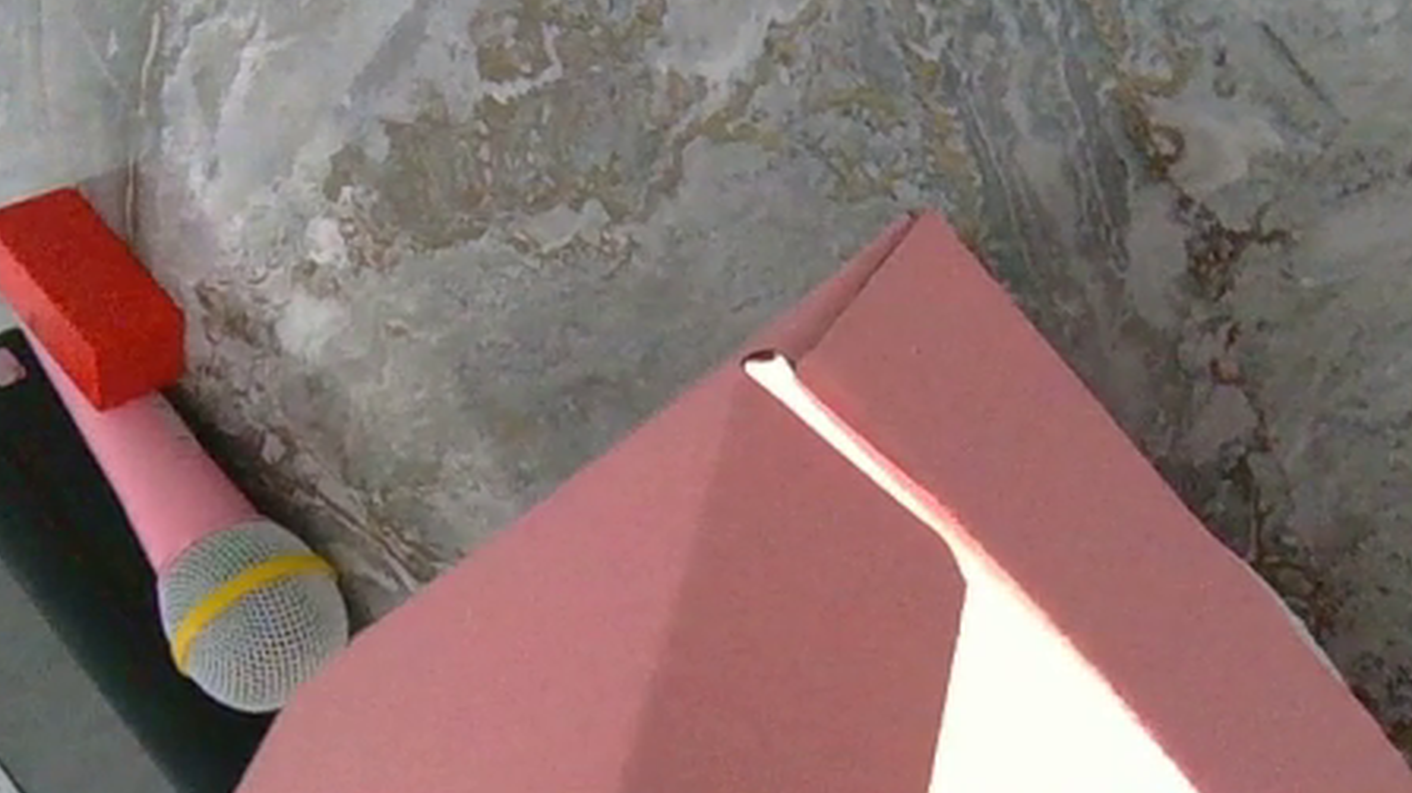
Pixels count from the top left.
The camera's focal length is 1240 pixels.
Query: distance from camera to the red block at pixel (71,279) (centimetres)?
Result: 35.7 centimetres
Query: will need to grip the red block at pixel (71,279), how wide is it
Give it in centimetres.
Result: 3.7 centimetres
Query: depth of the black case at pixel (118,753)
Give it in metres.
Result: 0.401 metres
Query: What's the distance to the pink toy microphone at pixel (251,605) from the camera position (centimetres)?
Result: 34.4 centimetres
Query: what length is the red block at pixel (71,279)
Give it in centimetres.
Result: 6.8 centimetres
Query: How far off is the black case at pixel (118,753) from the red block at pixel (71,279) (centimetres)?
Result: 15.0 centimetres
